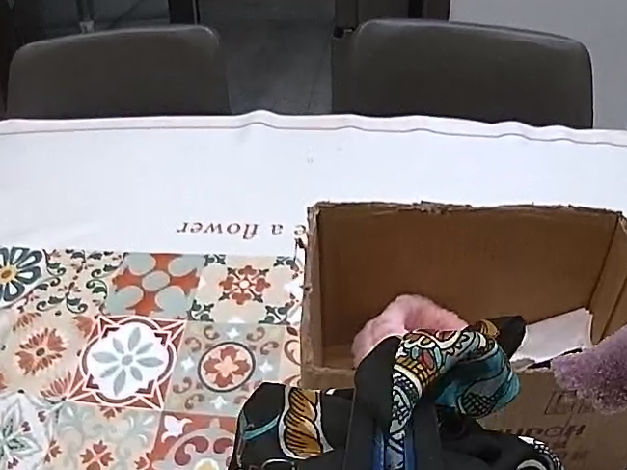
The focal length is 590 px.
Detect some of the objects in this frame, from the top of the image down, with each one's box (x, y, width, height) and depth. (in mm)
1. dark gray chair: [333, 19, 260, 109]; 841 mm
2. dark gray chair: [7, 25, 224, 94]; 807 mm

